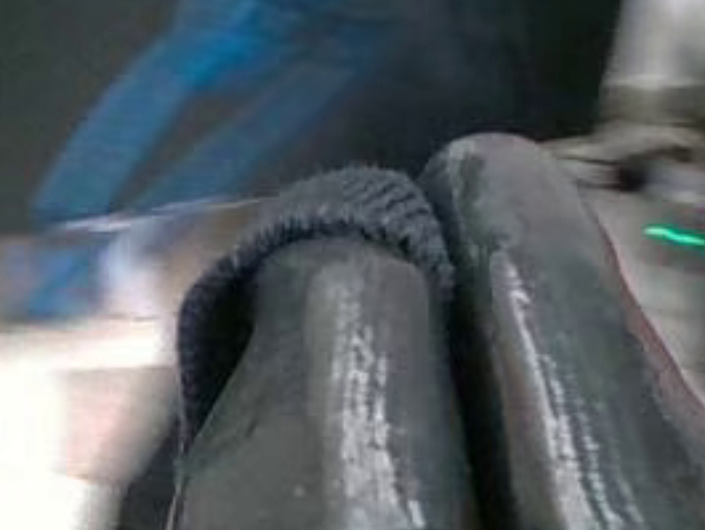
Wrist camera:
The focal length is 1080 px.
Q1. Kindly provide the distance between the point at (442, 233) and the point at (381, 238). Use millimetres. Leave out the unit.
A1. 7

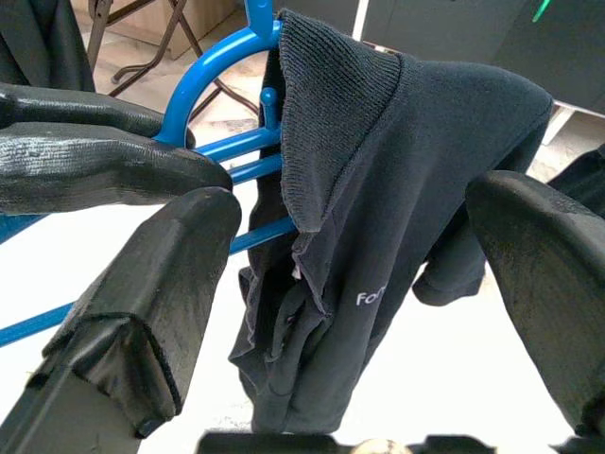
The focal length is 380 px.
Q2. Kindly provide the distance between the point at (429, 385) and the point at (57, 186). Use millimetres. Leave out the unit.
A2. 859

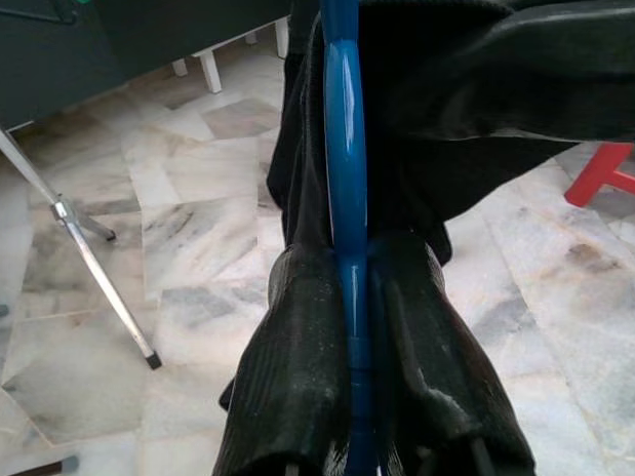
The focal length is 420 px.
Q3. Kindly provide the distance between the point at (274, 317) and the point at (439, 53). Use millimetres. Leave out the unit.
A3. 69

